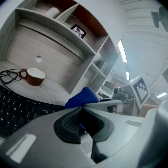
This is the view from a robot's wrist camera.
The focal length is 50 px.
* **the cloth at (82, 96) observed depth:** 0.147 m.
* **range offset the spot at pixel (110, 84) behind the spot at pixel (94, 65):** 2.228 m.
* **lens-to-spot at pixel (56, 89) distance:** 0.296 m.
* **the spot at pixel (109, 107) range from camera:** 0.102 m.
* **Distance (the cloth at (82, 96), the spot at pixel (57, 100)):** 0.161 m.
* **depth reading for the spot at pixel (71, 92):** 0.352 m.
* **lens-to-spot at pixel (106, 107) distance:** 0.104 m.
